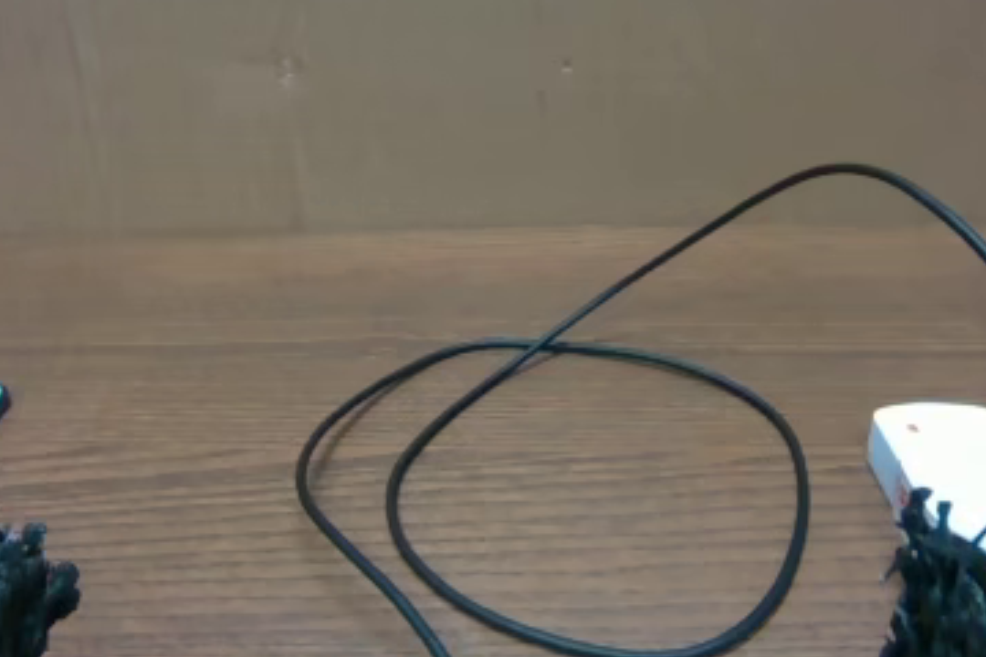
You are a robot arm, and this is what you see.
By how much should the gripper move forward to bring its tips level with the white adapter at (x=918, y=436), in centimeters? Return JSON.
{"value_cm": 23.0}
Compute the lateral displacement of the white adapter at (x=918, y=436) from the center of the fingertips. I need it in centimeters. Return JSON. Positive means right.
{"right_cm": 18.1}
